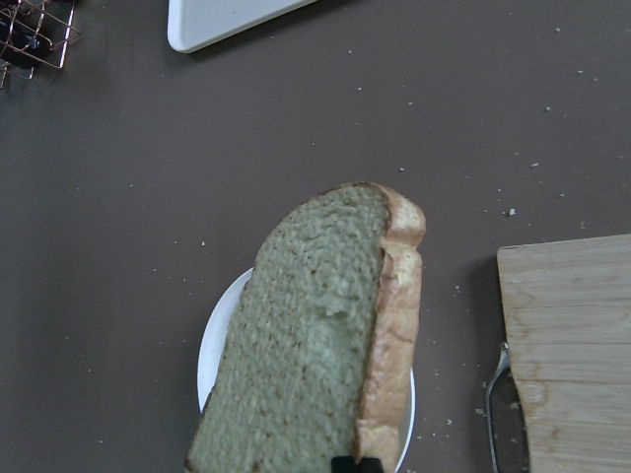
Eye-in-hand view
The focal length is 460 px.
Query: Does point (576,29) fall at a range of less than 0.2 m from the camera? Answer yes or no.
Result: No
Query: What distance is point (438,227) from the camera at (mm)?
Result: 348 mm
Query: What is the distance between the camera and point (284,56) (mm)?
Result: 450 mm
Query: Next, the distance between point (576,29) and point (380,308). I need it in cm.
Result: 29.1 cm
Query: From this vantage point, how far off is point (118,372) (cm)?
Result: 50.6 cm
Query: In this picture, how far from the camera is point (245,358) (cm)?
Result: 18.8 cm
